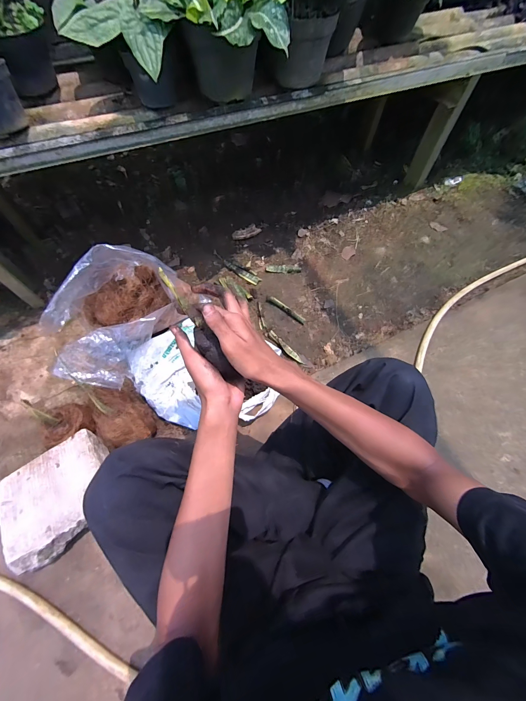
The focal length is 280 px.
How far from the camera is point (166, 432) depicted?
71.8cm

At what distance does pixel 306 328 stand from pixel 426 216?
0.743 metres

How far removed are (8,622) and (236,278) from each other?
96.9 centimetres

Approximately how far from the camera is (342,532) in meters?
0.456

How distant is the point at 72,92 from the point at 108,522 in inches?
38.80

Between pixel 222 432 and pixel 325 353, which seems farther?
pixel 325 353

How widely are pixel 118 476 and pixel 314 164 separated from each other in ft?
5.013

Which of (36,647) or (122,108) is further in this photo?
(122,108)

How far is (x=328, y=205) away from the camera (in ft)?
4.099

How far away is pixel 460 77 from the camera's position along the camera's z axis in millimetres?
898

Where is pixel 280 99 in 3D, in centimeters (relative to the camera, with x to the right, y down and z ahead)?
(4.6, -65.1, 72.4)

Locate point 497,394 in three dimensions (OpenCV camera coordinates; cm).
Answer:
(63.3, 11.9, 75.3)

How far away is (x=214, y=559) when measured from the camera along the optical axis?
0.329 m

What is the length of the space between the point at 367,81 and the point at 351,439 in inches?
38.78

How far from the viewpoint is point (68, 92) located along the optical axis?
2.320 feet

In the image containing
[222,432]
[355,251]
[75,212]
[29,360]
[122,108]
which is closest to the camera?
[222,432]

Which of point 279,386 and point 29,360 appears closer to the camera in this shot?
point 279,386

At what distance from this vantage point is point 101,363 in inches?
25.09

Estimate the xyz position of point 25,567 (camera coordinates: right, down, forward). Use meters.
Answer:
(-0.439, 0.402, 0.516)

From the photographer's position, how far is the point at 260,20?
55.1 centimetres

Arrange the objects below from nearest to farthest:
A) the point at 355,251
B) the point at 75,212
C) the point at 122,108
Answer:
the point at 122,108 → the point at 355,251 → the point at 75,212

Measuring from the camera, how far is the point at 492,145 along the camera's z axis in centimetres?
151.8

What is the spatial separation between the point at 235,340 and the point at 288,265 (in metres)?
0.724
